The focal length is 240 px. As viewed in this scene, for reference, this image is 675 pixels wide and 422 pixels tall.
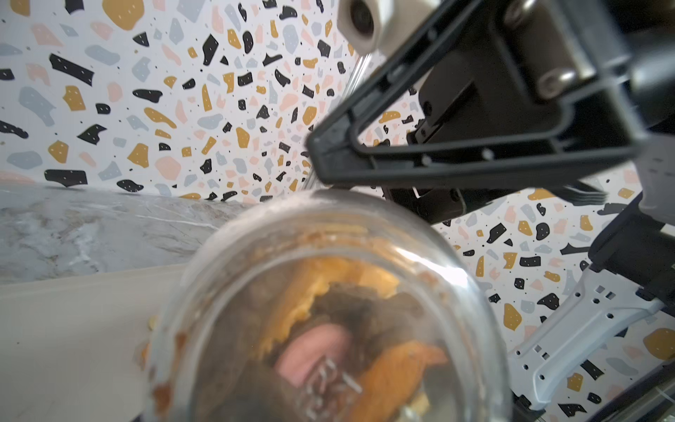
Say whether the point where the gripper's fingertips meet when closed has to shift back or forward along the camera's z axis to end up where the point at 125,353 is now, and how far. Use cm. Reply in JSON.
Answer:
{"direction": "forward", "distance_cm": 17.9}

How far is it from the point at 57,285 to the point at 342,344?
0.424m

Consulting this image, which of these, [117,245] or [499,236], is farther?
[499,236]

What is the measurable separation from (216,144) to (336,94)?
0.449 metres

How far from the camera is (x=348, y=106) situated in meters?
0.068

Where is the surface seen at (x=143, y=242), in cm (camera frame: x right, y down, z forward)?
(-34.5, 3.8, 42.8)

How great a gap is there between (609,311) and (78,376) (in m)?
0.617

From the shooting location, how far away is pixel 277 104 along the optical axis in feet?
2.340

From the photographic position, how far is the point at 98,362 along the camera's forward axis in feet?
0.842

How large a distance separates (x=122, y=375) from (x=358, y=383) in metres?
0.331

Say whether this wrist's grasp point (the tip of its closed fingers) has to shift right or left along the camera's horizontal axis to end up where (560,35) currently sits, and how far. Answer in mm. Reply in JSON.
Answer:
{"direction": "right", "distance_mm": 51}

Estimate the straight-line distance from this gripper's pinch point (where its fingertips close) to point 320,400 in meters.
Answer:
0.033

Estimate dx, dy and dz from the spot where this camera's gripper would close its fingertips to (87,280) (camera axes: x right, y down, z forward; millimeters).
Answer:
(-335, 27, 225)

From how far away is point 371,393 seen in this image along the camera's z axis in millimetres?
61

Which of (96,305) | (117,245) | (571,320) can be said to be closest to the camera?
(96,305)

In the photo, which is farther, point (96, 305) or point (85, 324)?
point (96, 305)

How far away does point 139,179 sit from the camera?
56.1 cm

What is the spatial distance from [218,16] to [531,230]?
0.875 meters

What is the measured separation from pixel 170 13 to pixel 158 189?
0.359m

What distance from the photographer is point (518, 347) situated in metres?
0.360

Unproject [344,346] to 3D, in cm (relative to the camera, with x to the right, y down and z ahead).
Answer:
(0.3, 3.2, 6.4)

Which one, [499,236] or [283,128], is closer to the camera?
[499,236]

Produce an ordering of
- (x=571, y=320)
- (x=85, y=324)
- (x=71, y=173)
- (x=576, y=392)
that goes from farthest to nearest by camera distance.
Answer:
(x=576, y=392) > (x=71, y=173) > (x=571, y=320) > (x=85, y=324)

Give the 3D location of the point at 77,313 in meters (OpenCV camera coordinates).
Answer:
(-0.309, 0.105, 0.283)

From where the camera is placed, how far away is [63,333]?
26.1 centimetres

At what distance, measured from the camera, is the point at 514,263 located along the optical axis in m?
0.616

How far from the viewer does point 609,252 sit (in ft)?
0.997
